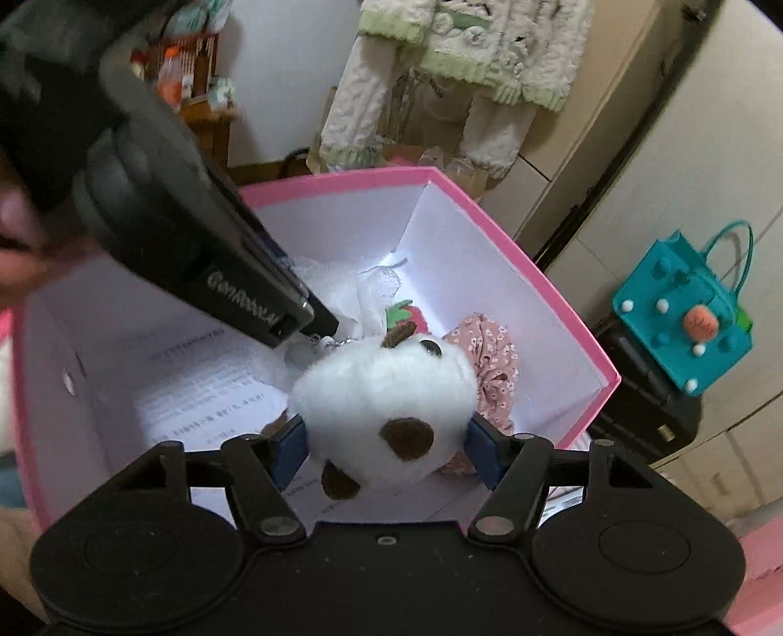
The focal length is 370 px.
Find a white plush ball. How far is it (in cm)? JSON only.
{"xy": [386, 391], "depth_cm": 12.3}
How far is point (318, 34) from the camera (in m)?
0.881
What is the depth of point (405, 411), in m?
0.123
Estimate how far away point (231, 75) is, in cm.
86.4
